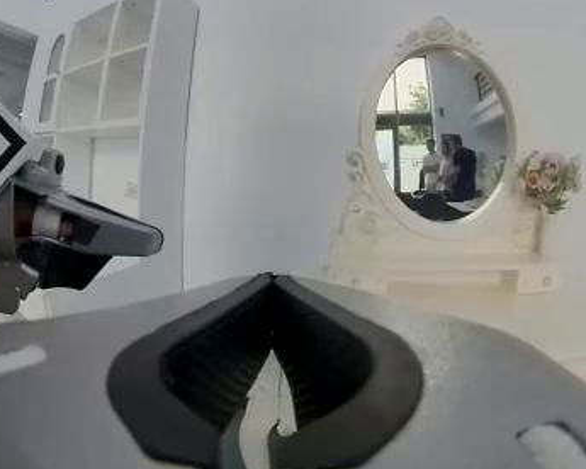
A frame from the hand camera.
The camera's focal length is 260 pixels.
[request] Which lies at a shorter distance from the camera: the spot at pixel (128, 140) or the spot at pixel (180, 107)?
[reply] The spot at pixel (180, 107)
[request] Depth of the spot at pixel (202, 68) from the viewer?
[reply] About 866 mm
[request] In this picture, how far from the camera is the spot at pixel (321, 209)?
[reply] About 877 mm
